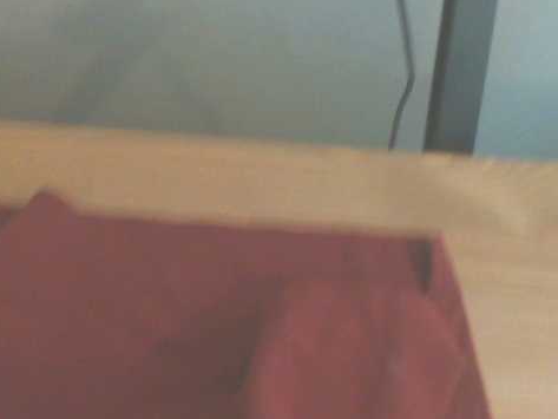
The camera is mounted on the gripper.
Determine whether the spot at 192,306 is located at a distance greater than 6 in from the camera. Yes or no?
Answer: Yes.
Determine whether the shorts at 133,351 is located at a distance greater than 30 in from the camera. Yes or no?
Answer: No.
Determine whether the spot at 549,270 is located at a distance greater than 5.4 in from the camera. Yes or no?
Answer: Yes.
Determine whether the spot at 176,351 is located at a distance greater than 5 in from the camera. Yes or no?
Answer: Yes.
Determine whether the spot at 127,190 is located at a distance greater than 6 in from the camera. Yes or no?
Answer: Yes.
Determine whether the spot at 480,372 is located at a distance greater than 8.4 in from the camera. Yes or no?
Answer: Yes.
